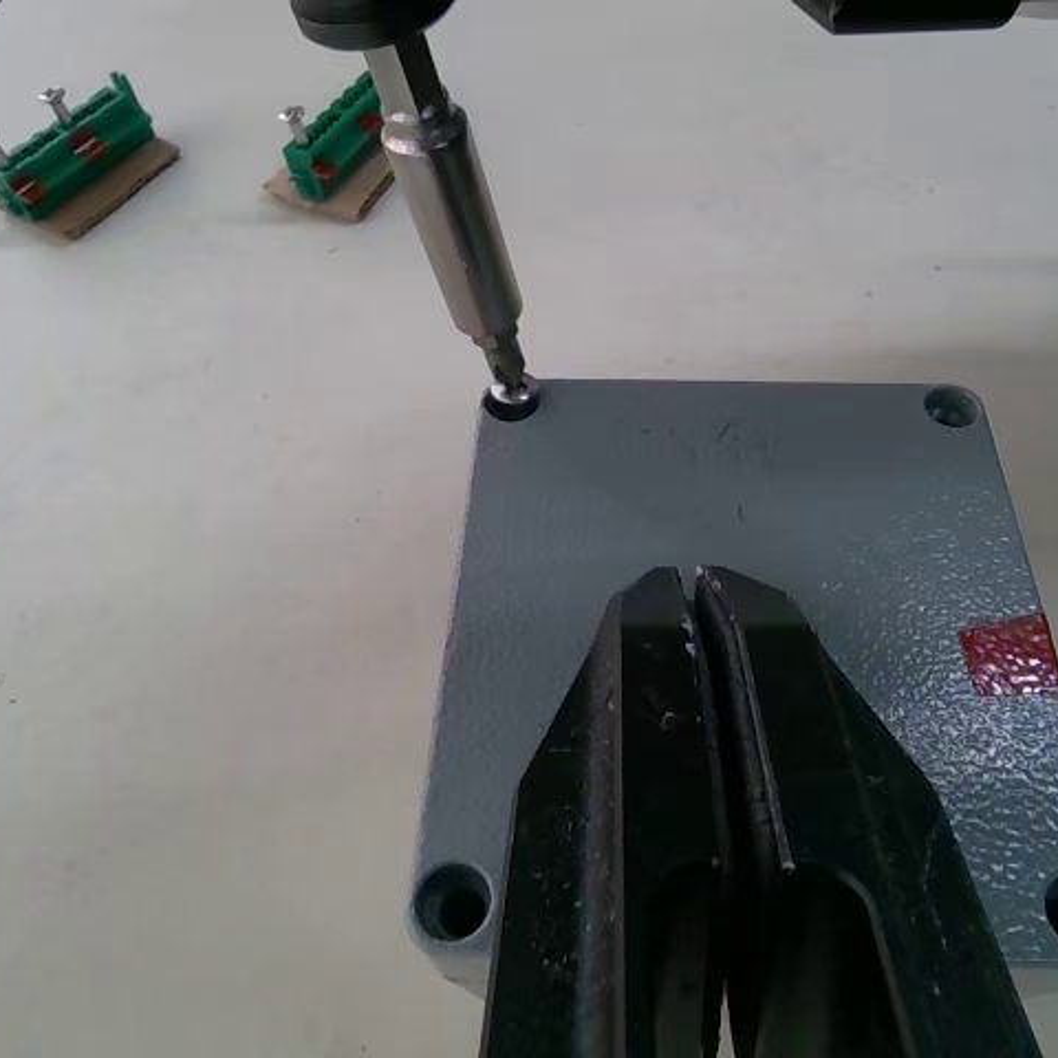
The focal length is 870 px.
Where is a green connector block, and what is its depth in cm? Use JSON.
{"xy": [344, 133], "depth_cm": 23.0}
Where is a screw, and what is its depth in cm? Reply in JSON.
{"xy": [289, 115], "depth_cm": 21.7}
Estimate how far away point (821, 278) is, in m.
0.219
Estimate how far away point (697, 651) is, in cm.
8.4
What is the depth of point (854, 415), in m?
0.120
